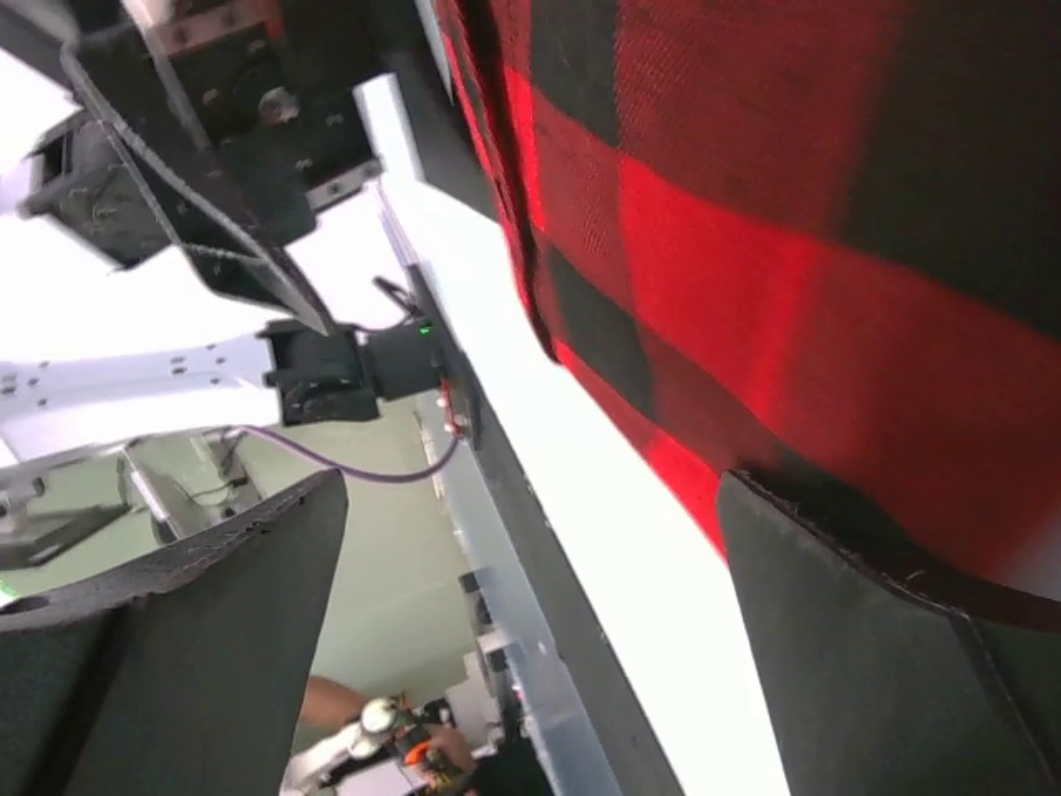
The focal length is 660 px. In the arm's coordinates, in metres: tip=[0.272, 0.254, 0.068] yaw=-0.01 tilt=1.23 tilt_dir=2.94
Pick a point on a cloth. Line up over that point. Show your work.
Cloth: pixel (780, 211)
Where the gripper would land: (687, 421)
Error right in the image: about 0.020 m
Error up in the image: about 0.065 m
Image right, in the arm's axes = (cos(yaw), sin(yaw)) = (cos(-0.01), sin(-0.01)) = (1.000, -0.010)
Image up, in the arm's axes = (-sin(yaw), cos(yaw)) = (0.010, 1.000)
Move = error right * image right + error up * image up = 0.020 * (1.000, -0.010) + 0.065 * (0.010, 1.000) = (0.021, 0.065) m
New position = tip + move = (0.272, 0.254) + (0.021, 0.065) = (0.293, 0.319) m
Distance to move = sqrt(0.021^2 + 0.065^2) = 0.068 m
Already lined up (within 0.02 m)? 0.068 >= 0.02, so no
